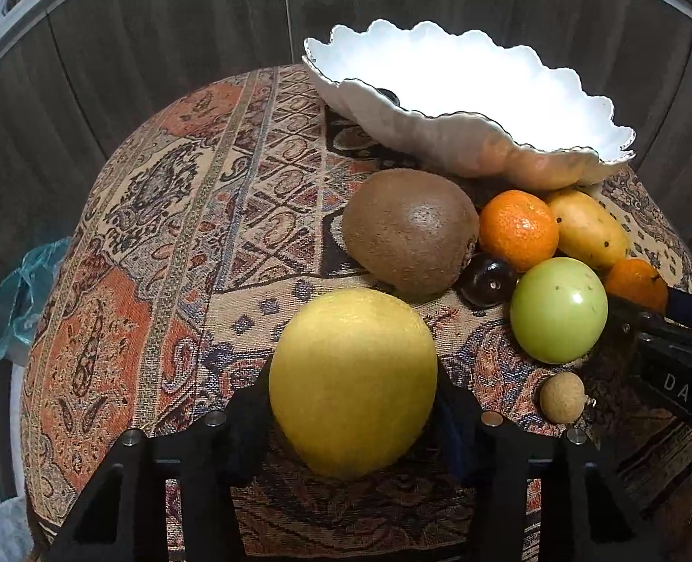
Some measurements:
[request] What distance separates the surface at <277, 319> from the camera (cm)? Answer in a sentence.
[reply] The distance from the camera to the surface at <277, 319> is 13.6 cm.
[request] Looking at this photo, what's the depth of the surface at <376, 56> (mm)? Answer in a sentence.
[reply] Seen from the camera, the surface at <376, 56> lies at a depth of 249 mm.
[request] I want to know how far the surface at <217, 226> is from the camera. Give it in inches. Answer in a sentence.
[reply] The surface at <217, 226> lies at roughly 6.6 in from the camera.
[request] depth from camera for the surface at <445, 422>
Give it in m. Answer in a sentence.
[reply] The distance between the lens and the surface at <445, 422> is 0.081 m.
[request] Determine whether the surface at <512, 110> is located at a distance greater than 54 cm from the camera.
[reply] no
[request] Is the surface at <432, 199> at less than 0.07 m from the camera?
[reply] no
